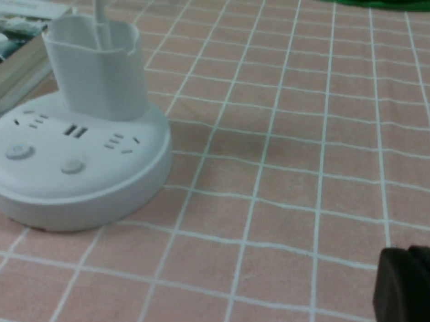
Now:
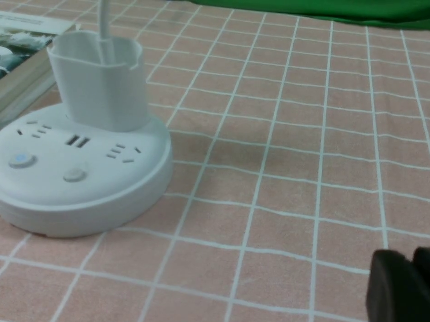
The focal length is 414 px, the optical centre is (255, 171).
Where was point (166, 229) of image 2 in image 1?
[166, 222]
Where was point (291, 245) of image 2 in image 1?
[292, 238]
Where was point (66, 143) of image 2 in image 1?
[64, 133]
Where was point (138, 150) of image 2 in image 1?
[136, 140]
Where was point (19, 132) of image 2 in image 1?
[16, 122]
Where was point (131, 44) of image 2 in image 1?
[128, 28]
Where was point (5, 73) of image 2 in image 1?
[1, 60]
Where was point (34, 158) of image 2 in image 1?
[31, 149]
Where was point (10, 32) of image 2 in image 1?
[5, 17]
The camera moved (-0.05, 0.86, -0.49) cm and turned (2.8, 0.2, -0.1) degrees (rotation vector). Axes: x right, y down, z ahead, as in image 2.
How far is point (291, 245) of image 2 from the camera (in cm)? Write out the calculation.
Match in image 1: (292, 238)
Lens distortion: small
With the camera's turn undone = (292, 238) rotated by (-2.8, -0.2, 0.1) degrees = (291, 259)
Parallax in y = 259 - 245 = 14 px
Pixels from centre = 259 - 171 = 88 px
Depth = (focal length · move down - pixels from centre · move ahead) / parallax = (414 · 0.86 - 88 · (-0.49)) / 14 = (356.04 - (-43.12)) / 14 = 399.16 / 14 = 28.5 cm
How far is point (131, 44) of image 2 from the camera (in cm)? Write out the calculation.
Match in image 1: (128, 28)
Lens distortion: small
With the camera's turn undone = (128, 28) rotated by (-2.8, -0.2, 0.1) degrees = (129, 50)
Parallax in y = 50 - 44 = 6 px, too small to triangulate
Depth by eye ≈ 30.9 cm
